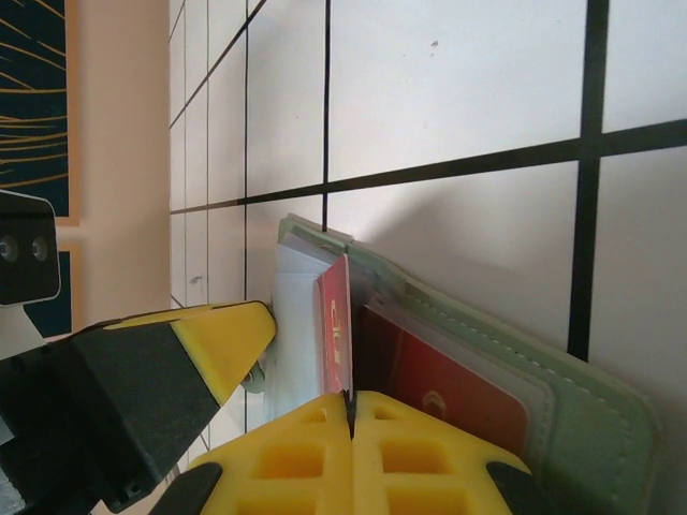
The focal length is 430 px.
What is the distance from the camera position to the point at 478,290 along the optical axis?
0.095 meters

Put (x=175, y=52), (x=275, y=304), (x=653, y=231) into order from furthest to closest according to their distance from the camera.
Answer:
(x=175, y=52) > (x=275, y=304) > (x=653, y=231)

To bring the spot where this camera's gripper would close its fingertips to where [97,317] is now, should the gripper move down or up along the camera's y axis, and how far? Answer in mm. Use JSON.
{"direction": "down", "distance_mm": 37}

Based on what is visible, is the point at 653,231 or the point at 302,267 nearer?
the point at 653,231

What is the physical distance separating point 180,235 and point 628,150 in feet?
1.426

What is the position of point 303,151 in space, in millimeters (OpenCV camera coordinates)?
(-17, -46, 176)

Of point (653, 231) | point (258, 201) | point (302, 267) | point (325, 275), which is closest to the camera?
point (653, 231)

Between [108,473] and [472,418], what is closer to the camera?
[472,418]

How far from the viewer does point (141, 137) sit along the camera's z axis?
550 mm

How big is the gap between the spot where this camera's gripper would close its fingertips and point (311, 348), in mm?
63

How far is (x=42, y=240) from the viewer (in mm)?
177

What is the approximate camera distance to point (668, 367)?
6.3 centimetres

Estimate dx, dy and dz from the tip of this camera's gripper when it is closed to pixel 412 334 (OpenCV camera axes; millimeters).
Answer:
(16, -15, 18)

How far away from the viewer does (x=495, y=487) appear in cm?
5.6

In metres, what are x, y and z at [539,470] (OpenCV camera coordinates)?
(0.037, 0.040, 0.080)

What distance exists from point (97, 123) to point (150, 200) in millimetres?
111

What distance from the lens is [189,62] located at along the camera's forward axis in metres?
0.384

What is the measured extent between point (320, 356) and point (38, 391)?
98 millimetres

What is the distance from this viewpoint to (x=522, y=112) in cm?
8.5

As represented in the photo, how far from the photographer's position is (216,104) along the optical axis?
0.301m

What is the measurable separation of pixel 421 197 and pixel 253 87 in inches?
6.17

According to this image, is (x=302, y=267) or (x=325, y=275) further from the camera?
(x=302, y=267)

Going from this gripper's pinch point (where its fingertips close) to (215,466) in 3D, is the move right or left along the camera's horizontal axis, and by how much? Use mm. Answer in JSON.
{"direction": "left", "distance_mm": 21}

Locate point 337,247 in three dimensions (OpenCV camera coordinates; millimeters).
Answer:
(-2, -5, 149)

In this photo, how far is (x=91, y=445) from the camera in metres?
0.152

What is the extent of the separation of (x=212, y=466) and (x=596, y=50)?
0.300 feet

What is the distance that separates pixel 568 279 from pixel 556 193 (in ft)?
0.053
